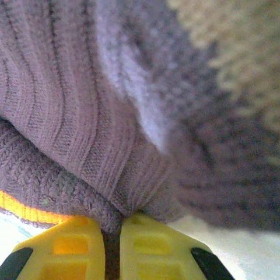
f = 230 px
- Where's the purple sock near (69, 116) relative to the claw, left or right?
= left
